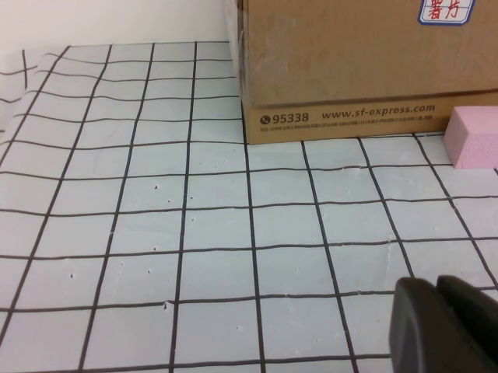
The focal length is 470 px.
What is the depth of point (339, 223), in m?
0.33
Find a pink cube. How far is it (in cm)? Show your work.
Pixel: (475, 137)
Opposite edges: (470, 106), (470, 168)
Size in the image = 168 - 106 = 62 px
Physical size ≈ 4.9 cm
Depth = focal length · physical size / size in the image = 470 · 4.9 / 62 = 37.1 cm
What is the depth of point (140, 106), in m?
0.45
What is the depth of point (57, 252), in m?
0.31
